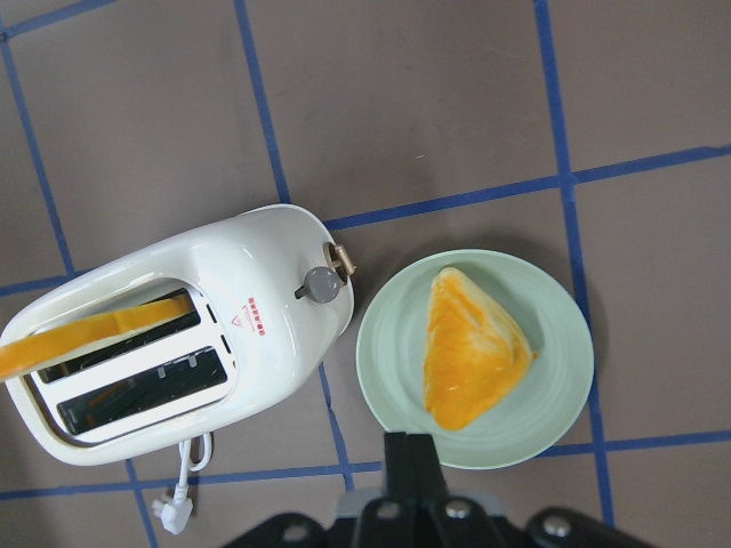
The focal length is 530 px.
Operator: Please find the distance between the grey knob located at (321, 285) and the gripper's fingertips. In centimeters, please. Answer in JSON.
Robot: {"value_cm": 19.4}
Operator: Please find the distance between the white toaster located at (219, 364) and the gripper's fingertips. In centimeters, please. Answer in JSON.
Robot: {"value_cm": 21.6}
